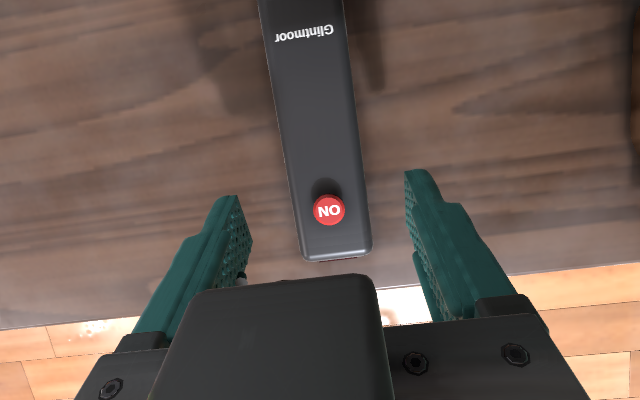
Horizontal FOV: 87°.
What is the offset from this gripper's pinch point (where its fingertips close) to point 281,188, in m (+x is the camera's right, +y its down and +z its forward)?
(-0.026, -0.011, 0.059)

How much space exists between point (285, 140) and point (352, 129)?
0.038 metres

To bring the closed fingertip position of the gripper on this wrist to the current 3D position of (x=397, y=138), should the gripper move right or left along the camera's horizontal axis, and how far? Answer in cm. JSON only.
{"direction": "right", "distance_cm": 4.5}

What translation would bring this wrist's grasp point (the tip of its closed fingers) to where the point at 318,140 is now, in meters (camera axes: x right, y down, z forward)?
(-0.002, -0.037, 0.034)

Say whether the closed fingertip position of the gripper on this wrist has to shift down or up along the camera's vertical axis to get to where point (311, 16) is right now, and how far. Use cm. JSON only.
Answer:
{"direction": "up", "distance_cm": 10.0}

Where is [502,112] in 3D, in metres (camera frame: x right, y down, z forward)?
(0.107, -0.051, 0.199)

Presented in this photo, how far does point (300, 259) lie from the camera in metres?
0.227

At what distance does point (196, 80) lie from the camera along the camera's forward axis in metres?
0.207

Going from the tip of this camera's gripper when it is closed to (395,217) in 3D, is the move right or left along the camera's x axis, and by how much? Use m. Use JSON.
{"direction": "right", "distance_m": 0.046}

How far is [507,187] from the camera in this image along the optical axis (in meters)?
0.208

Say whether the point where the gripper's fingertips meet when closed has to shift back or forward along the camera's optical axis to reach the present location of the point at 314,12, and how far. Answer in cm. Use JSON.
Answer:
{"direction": "forward", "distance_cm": 2.0}

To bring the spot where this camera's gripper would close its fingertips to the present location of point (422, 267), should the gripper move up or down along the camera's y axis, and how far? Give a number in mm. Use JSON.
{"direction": "down", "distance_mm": 21}

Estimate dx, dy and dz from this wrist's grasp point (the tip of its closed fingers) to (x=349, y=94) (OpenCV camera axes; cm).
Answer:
(1.5, -6.2, 2.9)

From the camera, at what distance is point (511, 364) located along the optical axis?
6.0 centimetres

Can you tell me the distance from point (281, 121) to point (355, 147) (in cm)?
4.4

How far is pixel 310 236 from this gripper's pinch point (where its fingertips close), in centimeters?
5.0

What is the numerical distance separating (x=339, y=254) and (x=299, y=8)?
13.8cm

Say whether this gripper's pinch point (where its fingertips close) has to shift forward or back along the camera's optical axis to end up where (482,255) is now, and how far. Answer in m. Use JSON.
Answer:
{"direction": "back", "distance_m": 0.062}

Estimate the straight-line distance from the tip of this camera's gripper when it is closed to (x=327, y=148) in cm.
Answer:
4.8

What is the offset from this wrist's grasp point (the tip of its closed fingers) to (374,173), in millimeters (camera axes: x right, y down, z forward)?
(32, -20, 53)
